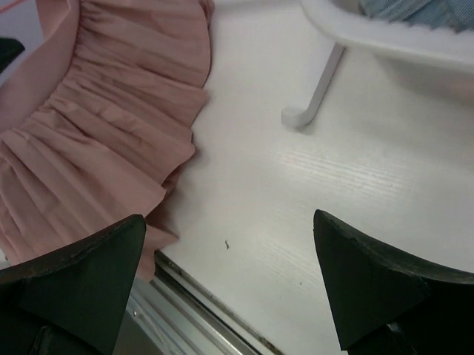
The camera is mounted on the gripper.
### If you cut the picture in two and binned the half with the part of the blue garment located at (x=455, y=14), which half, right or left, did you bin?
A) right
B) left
A) right

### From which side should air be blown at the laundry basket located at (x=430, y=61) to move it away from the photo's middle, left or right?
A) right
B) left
B) left

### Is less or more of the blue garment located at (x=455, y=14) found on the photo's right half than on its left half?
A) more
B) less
A) more

